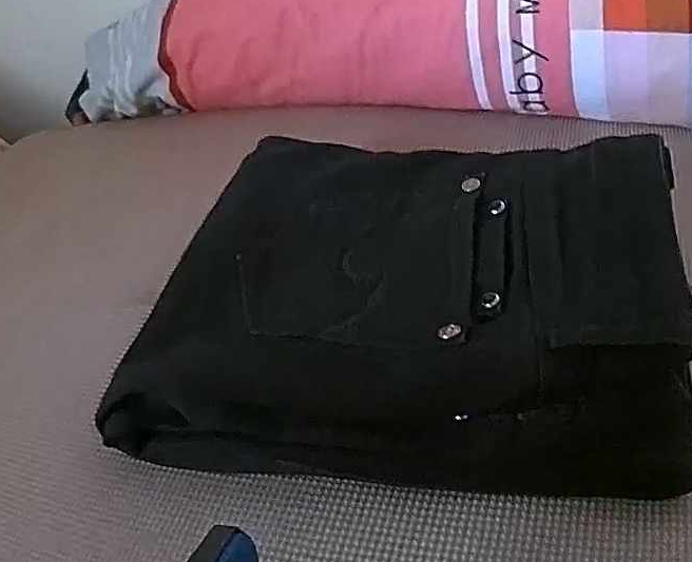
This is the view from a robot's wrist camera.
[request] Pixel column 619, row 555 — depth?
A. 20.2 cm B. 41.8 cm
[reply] A.
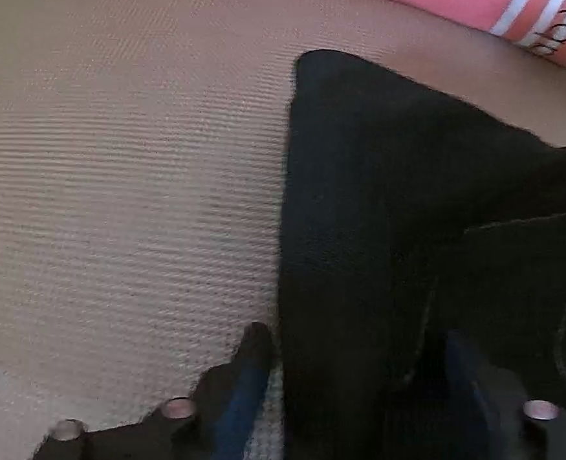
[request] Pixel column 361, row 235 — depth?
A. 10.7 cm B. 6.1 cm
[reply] A.
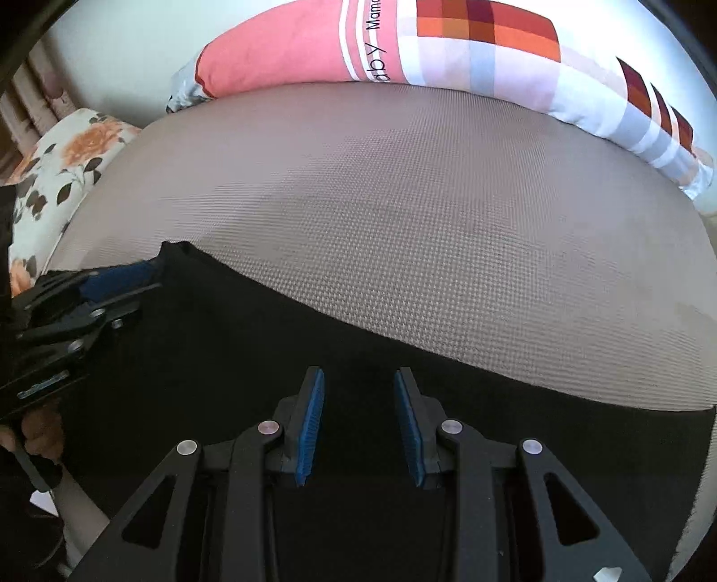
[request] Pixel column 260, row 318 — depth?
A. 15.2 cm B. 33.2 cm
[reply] A.
